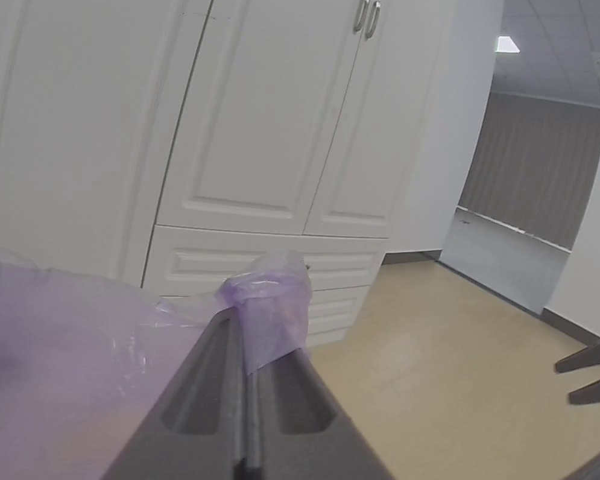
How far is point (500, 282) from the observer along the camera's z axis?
256.3 centimetres

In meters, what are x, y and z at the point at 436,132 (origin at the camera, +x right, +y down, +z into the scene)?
(0.934, -0.668, 1.961)

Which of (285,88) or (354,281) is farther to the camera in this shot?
(354,281)

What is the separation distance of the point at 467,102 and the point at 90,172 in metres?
2.43

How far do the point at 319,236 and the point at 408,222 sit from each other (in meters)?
1.47

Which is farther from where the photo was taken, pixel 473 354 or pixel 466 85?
pixel 466 85

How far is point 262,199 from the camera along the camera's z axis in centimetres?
74.1

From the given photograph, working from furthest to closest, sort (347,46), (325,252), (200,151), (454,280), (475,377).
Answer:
(454,280) → (475,377) → (325,252) → (347,46) → (200,151)

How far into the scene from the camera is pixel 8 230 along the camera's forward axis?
1.476 feet

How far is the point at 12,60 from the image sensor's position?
322mm

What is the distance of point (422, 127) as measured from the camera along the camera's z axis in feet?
3.15

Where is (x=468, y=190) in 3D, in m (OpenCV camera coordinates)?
(3.544, -0.873, 6.221)

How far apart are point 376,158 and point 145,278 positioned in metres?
0.70

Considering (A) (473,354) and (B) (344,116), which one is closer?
(B) (344,116)

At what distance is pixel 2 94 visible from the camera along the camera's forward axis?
33.8 cm

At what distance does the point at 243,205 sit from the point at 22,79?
1.735ft

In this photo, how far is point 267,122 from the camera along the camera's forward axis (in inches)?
25.69

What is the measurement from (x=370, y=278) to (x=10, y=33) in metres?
1.21

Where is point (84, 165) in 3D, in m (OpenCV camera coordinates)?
(-0.397, -0.120, 0.480)

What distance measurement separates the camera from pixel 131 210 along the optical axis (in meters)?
0.57

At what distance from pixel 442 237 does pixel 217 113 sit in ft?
8.03

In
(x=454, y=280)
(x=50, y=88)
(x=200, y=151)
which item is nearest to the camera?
(x=50, y=88)

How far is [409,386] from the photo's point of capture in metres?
1.11
